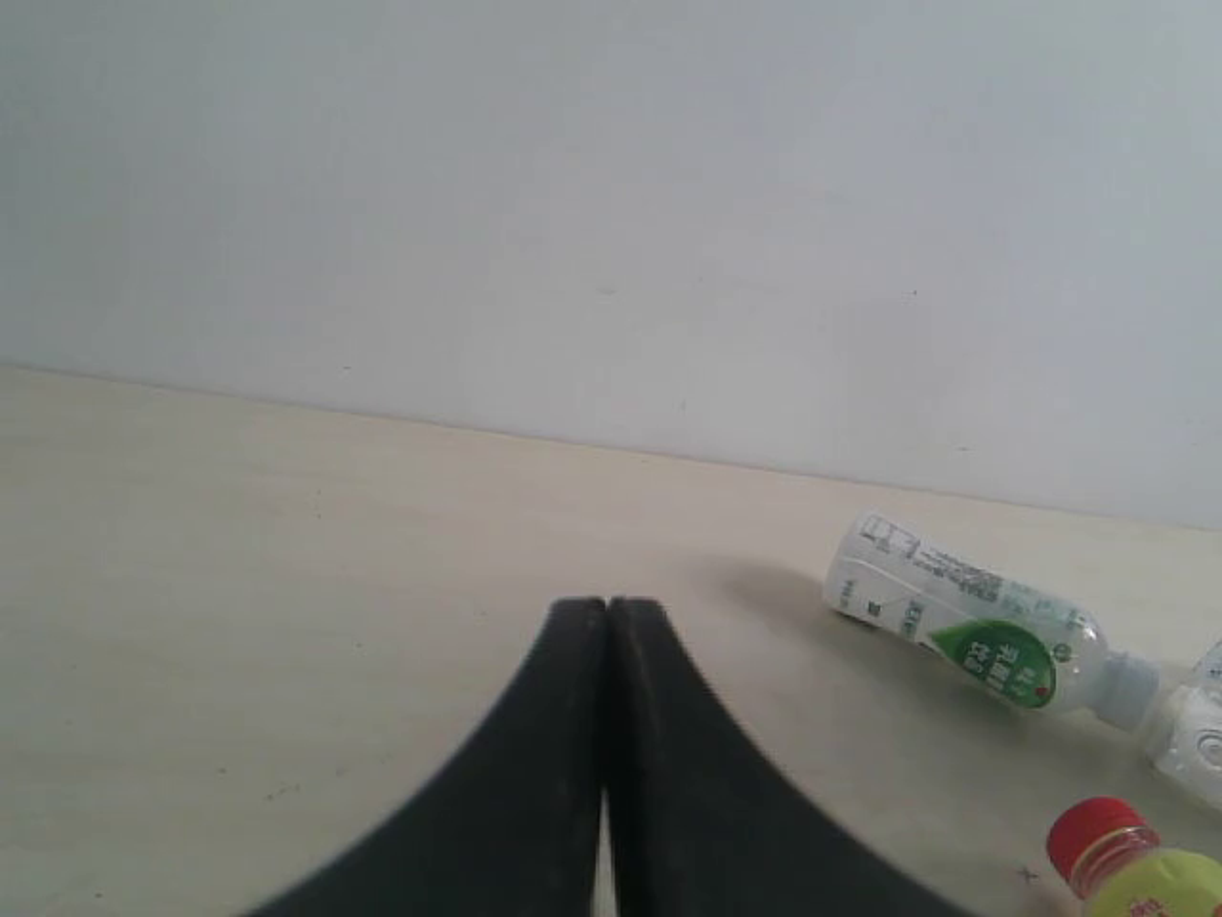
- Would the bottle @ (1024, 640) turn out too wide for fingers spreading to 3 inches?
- No.
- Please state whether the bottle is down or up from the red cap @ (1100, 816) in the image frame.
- Up.
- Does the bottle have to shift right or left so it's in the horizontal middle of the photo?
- Left.
